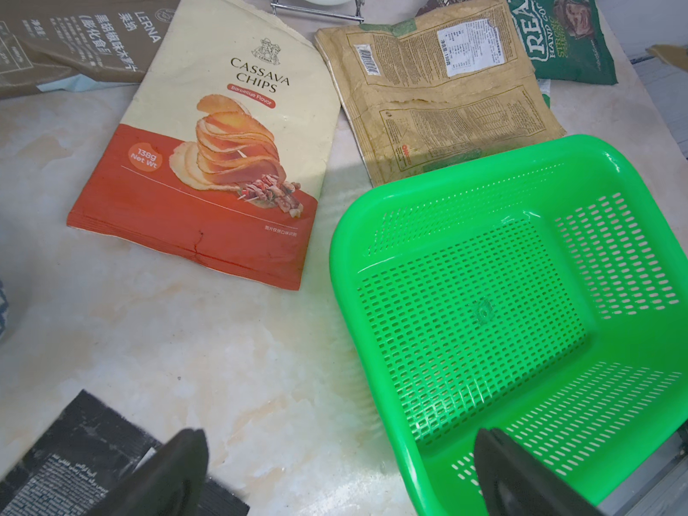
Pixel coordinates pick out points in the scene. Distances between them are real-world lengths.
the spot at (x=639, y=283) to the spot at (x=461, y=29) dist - 0.362 metres
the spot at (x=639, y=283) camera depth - 0.339 metres
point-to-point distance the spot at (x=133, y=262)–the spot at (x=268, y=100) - 0.203 metres
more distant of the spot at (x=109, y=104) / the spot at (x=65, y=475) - The spot at (x=109, y=104)
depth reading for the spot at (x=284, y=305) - 0.272 metres
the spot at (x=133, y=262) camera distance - 0.244 metres
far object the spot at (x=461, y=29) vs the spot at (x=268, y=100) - The spot at (x=461, y=29)
